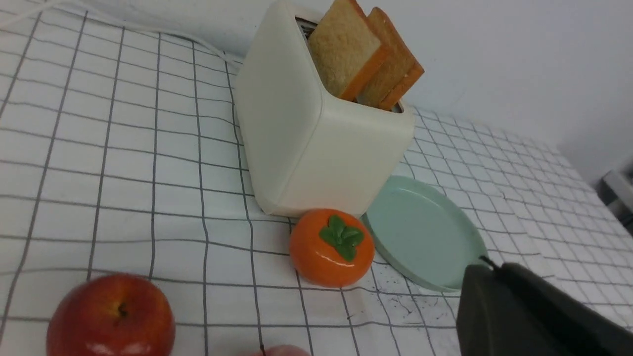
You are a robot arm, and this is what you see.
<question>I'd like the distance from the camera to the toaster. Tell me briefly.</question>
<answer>Close to 42 centimeters.</answer>
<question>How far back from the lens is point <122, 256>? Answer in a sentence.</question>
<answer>That's 39 centimeters.</answer>
